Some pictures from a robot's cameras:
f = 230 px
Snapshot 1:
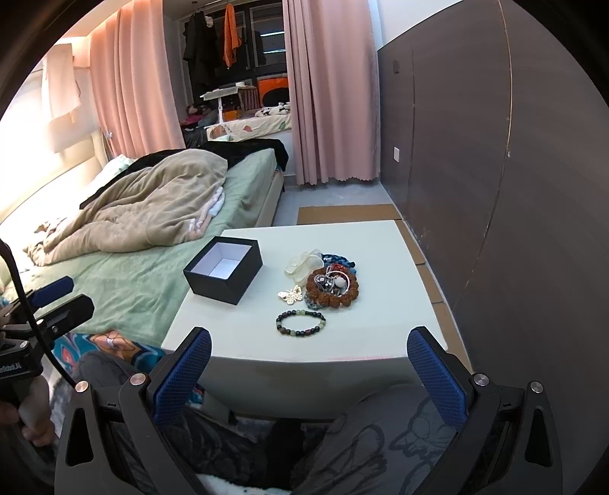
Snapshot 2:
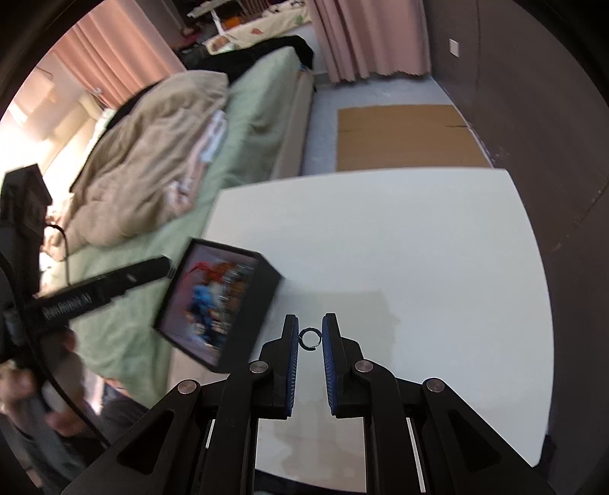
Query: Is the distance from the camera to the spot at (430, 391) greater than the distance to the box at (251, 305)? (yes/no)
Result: No
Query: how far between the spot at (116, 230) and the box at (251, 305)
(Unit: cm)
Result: About 37.9 cm
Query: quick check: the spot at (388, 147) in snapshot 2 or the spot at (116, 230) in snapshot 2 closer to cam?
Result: The spot at (116, 230) in snapshot 2
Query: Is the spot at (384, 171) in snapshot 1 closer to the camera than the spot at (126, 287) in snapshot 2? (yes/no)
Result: No
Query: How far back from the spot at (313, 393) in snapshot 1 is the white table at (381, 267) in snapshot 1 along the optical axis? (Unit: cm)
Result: About 7.0 cm
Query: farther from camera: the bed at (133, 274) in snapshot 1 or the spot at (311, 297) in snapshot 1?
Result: The bed at (133, 274) in snapshot 1
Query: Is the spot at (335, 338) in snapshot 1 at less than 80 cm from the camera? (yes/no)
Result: Yes
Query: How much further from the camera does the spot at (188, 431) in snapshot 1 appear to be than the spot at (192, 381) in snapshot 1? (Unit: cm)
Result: About 22.9 cm
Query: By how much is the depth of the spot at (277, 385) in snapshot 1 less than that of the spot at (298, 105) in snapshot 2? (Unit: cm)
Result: 50.1 cm
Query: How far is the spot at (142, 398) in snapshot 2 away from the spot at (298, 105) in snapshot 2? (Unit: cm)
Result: About 109.0 cm
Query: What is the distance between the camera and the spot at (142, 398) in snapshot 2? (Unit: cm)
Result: About 24.3 cm
